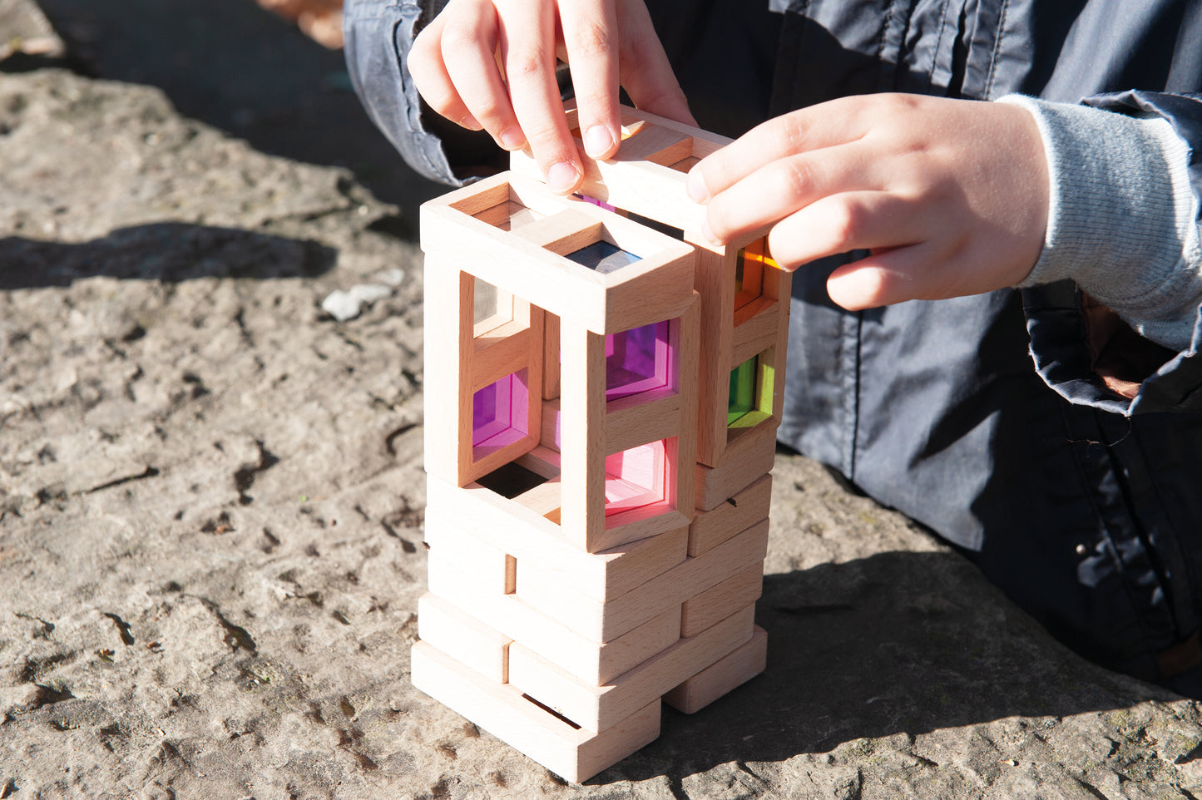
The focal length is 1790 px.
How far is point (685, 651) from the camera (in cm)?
55.6
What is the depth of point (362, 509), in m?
0.673
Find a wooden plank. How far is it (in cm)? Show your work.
Location: (548, 542)
Endpoints: (428, 506), (666, 570)
Size in the image = √((666 − 428)² + (570 − 506)²) = 246 px
Actual size ≈ 7.3 cm
Depth = focal length × actual size ÷ size in the image = 1790 × 7.3 ÷ 246 = 53.1 cm
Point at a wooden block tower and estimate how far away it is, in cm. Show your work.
Location: (595, 451)
Endpoints: (576, 777), (624, 110)
Size in the image = √((624 − 576)² + (777 − 110)²) = 669 px
Actual size ≈ 20.0 cm
Depth = focal length × actual size ÷ size in the image = 1790 × 20.0 ÷ 669 = 53.5 cm
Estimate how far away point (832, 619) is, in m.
0.622
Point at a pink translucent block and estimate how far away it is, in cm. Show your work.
Location: (499, 413)
Endpoints: (476, 458), (521, 370)
Size in the image = √((521 − 476)² + (458 − 370)²) = 99 px
Actual size ≈ 3.1 cm
Depth = focal length × actual size ÷ size in the image = 1790 × 3.1 ÷ 99 = 56.1 cm
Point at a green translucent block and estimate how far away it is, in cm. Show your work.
Location: (750, 394)
Endpoints: (740, 427), (759, 357)
Size in the image = √((759 − 740)² + (427 − 357)²) = 73 px
Actual size ≈ 2.2 cm
Depth = focal length × actual size ÷ size in the image = 1790 × 2.2 ÷ 73 = 53.9 cm
